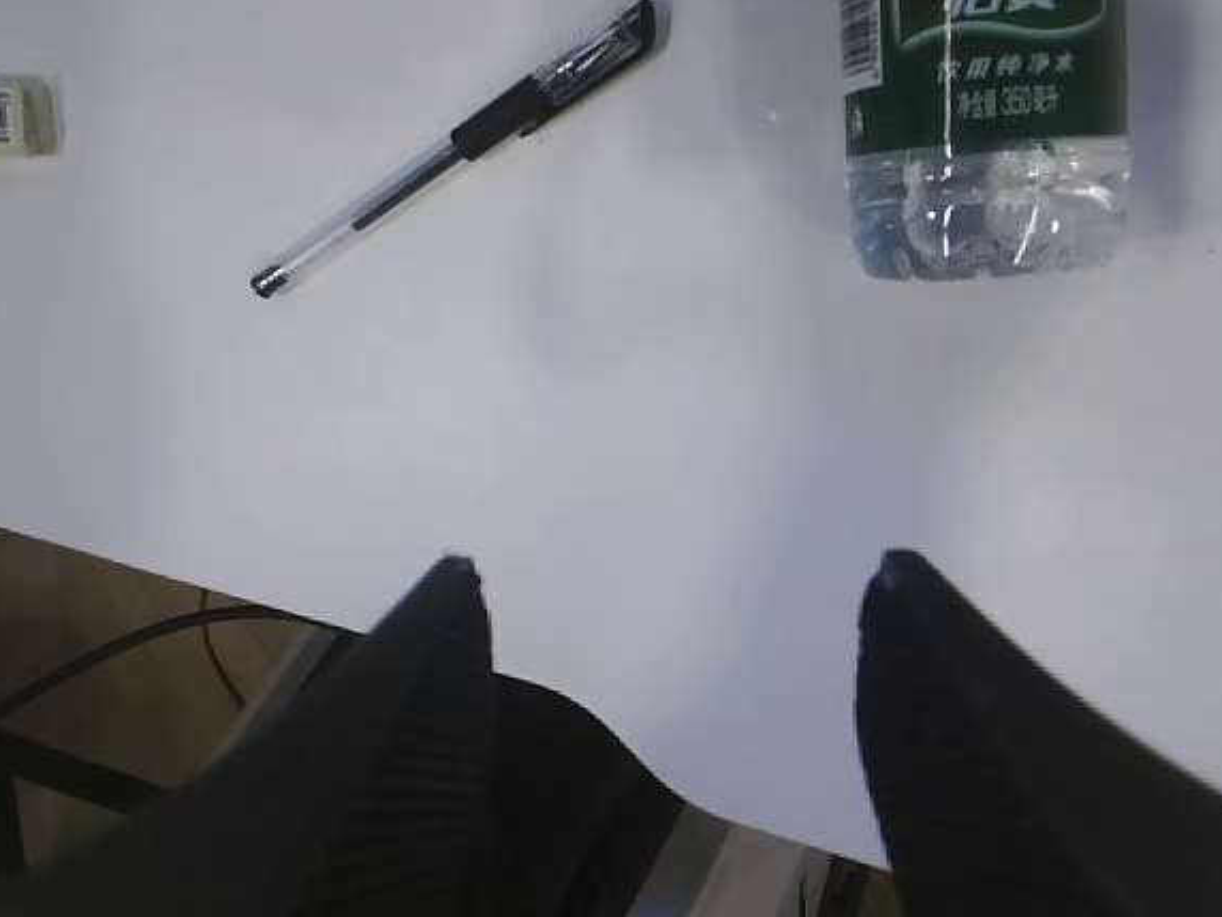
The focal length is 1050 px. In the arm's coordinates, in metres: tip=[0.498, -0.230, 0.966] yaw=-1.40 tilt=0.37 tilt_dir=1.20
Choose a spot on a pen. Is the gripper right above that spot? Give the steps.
Pen: pixel (599, 60)
Where the gripper would land: (859, 316)
Gap right in the image ~ -0.073 m
Gap up in the image ~ 0.066 m
Image right, in the arm's axes = (cos(yaw), sin(yaw)) = (cos(-1.40), sin(-1.40)) = (0.170, -0.985)
Image up, in the arm's axes = (-sin(yaw), cos(yaw)) = (0.985, 0.170)
Move = gap right * image right + gap up * image up = -0.073 * (0.170, -0.985) + 0.066 * (0.985, 0.170) = (0.053, 0.083) m
New position = tip + move = (0.498, -0.230) + (0.053, 0.083) = (0.551, -0.147) m
Distance to move = sqrt(0.053**2 + 0.083**2) = 0.098 m
Lined up (within 0.02 m)? 0.098 >= 0.02, so no
